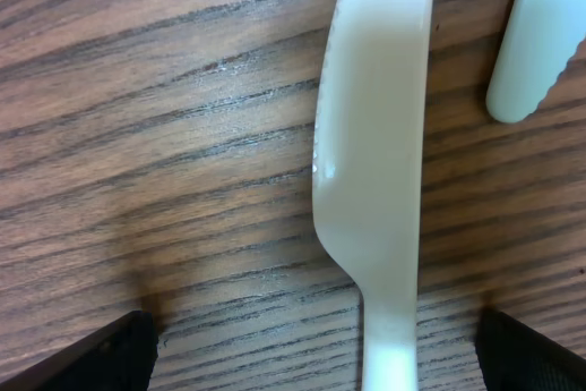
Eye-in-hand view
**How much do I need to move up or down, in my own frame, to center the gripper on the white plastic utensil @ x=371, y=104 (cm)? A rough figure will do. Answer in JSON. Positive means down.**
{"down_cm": -6}

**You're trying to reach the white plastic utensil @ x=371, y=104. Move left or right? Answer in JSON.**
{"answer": "right"}

